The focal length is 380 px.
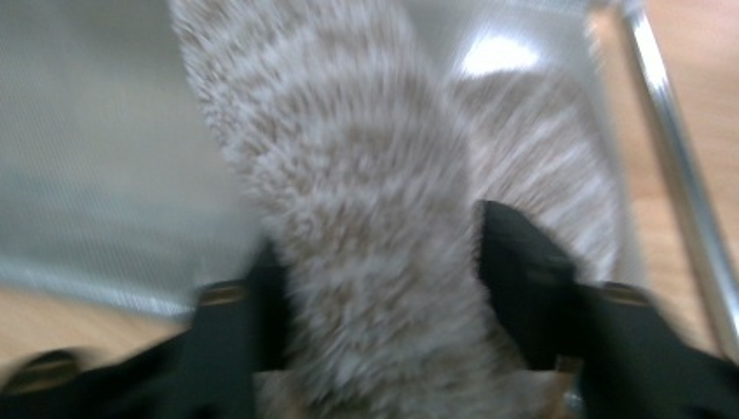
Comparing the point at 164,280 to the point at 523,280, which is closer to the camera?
the point at 523,280

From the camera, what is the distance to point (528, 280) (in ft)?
0.239

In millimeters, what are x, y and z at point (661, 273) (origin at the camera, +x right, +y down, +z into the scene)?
(120, 26, 154)

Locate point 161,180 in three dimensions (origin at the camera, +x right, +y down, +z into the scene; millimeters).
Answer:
(-86, -12, 156)

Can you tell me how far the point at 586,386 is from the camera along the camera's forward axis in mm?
64

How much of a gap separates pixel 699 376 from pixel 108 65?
9.61 inches

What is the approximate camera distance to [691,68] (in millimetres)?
233

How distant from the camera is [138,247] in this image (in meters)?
0.140

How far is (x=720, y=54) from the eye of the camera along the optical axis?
0.244 metres

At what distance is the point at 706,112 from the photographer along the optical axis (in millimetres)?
212

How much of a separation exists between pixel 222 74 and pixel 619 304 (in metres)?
0.092

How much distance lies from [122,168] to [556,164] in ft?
0.560

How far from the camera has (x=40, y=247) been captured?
0.449 ft

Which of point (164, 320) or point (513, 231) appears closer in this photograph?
point (513, 231)

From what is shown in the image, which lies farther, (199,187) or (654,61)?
(654,61)

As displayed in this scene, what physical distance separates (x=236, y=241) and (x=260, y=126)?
0.072m

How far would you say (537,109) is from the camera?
5.88 inches

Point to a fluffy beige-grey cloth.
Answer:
(366, 175)
